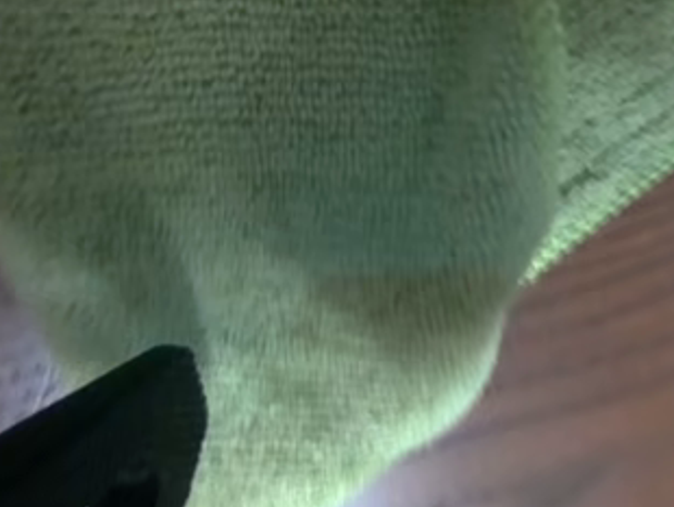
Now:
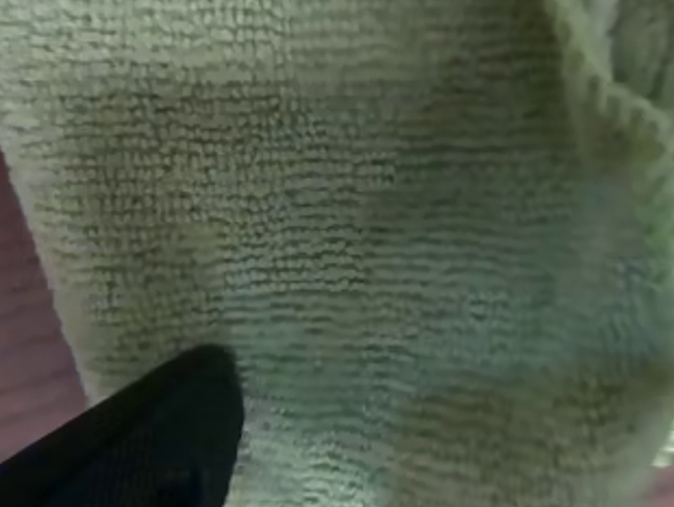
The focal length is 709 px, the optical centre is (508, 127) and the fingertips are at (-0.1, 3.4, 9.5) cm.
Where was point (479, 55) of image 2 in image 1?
out of view
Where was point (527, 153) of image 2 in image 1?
out of view
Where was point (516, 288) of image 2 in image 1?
[406, 108]
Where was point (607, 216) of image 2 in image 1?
[492, 34]
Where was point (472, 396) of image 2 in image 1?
[369, 208]
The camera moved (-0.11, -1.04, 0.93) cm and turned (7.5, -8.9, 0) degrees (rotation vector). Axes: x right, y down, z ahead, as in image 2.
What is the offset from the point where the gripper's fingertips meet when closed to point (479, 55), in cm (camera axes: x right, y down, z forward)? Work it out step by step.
Match in image 1: out of view, so can't triangulate
Depth by eye: about 10.1 cm
Right of the camera = (x - centre x) * depth / focal length = (479 - 508) * 10.1 / 709 = -0.4 cm
Down from the camera = (y - centre y) * depth / focal length = (55 - 127) * 10.1 / 709 = -1.0 cm
From the fingertips = (right, down, depth) - fingertips = (-0.4, -1.0, 10.1) - (-0.1, 3.4, 9.5) = (-0.3, -4.4, 0.6) cm
Between the fingers? no
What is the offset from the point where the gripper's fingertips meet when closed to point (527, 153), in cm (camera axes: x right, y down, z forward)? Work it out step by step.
Match in image 1: out of view, so can't triangulate
Depth by eye: about 10.4 cm
Right of the camera = (x - centre x) * depth / focal length = (527 - 508) * 10.4 / 709 = 0.3 cm
Down from the camera = (y - centre y) * depth / focal length = (153 - 127) * 10.4 / 709 = 0.4 cm
From the fingertips = (right, down, depth) - fingertips = (0.3, 0.4, 10.4) - (-0.1, 3.4, 9.5) = (0.4, -3.0, 0.9) cm
Between the fingers? no
